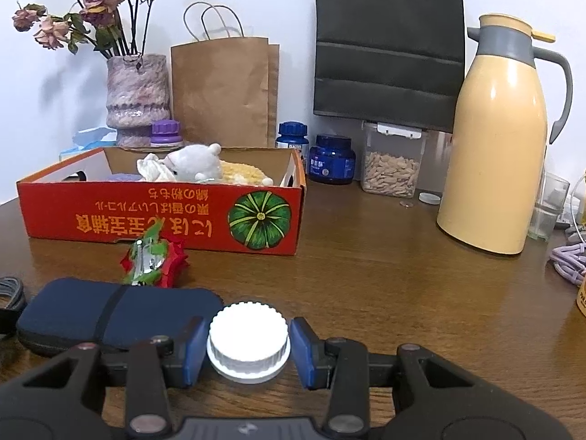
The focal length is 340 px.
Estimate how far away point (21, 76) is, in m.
0.741
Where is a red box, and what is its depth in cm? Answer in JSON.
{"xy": [223, 217], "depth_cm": 31.8}
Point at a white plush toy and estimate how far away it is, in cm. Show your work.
Pixel: (193, 162)
Opposite edges: (165, 165), (220, 161)
Size in pixels = √((220 - 165)² + (165 - 161)²) = 55 px
True size ≈ 6.3 cm
Depth = focal length · true size / size in pixels = 340 · 6.3 / 55 = 38.9 cm
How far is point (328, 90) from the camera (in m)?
0.494
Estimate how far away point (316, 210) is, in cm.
46.2
